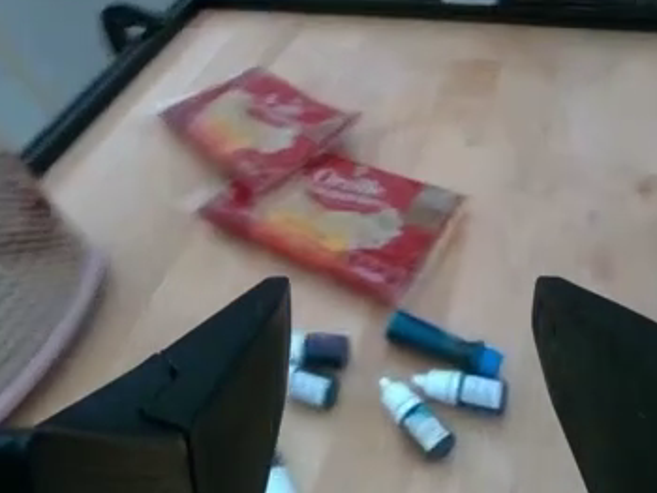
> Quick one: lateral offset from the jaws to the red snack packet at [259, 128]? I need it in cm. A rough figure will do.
Left: 9 cm
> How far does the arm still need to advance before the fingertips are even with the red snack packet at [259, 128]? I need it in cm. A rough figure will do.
~37 cm
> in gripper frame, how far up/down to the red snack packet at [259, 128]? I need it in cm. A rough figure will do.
Down: 6 cm
